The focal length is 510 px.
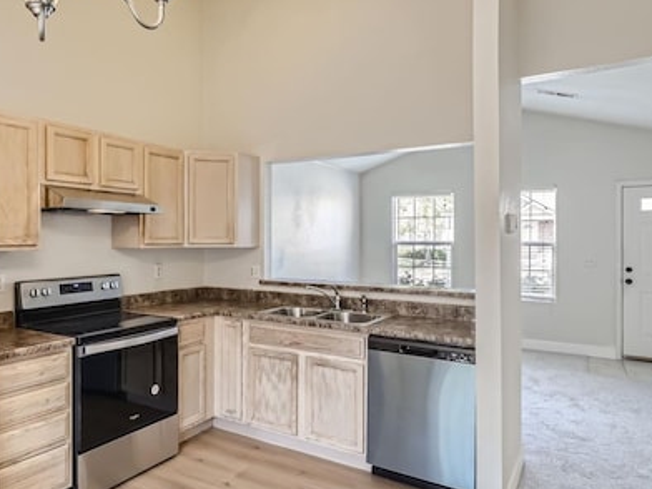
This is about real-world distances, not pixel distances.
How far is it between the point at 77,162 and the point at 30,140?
1.10 feet

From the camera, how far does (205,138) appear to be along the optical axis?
14.6ft

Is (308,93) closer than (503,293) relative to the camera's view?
No

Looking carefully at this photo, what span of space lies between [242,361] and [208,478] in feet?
2.66

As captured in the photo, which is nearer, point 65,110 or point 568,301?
point 65,110

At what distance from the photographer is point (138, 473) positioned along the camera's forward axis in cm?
305

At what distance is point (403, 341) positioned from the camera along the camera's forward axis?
3.13 metres

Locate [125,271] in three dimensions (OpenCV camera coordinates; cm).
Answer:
(-154, 21, 373)

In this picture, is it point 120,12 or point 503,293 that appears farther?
point 120,12

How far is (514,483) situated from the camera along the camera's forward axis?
316 cm

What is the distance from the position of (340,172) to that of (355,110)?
1.97 meters

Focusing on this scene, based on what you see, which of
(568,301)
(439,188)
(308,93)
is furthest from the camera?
(568,301)

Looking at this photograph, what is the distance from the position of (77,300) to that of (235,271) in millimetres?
1419

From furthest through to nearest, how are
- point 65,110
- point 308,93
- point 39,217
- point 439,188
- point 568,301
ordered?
point 568,301
point 439,188
point 308,93
point 65,110
point 39,217

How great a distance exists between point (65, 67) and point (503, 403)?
3423mm

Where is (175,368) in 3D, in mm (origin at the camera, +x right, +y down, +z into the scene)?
(-1019, 831, 3328)

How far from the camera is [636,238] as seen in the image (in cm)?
674

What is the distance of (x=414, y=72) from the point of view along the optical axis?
3.56 meters

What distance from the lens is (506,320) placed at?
2942 millimetres

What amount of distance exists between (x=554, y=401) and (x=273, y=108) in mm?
3598

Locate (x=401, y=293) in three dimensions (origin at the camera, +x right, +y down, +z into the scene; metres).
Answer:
(0.50, 0.34, 3.70)

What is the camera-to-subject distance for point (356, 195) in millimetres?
6288

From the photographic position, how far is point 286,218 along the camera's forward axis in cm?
460
